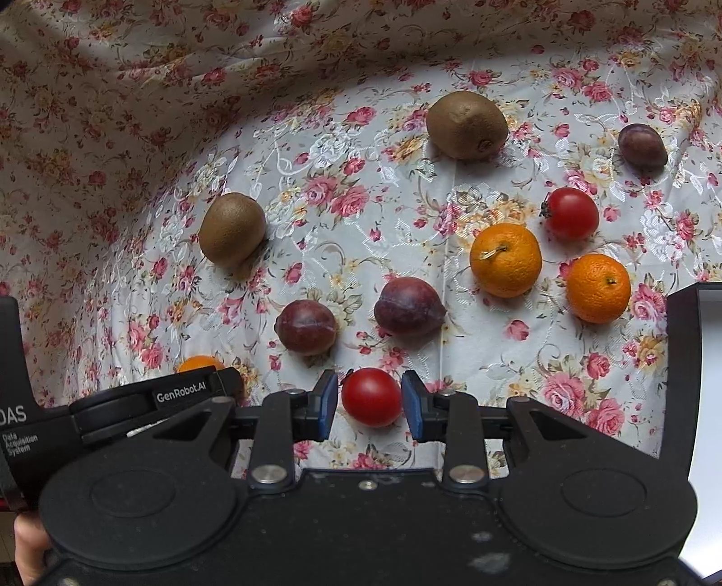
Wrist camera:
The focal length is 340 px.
### In this picture, how far from the camera is point (x=443, y=232) (inches)?
8.3 inches

### I want to know how far point (x=189, y=166) is from the camera. In inches, please.
12.7 inches

### Check if point (x=566, y=511) is closer to camera than point (x=303, y=78). (Y/N)
Y

### Find the distance between point (x=354, y=227) and the camera. In inches, please.
9.3 inches

### camera to point (x=262, y=304) distance pls
In inches, please.
9.5 inches

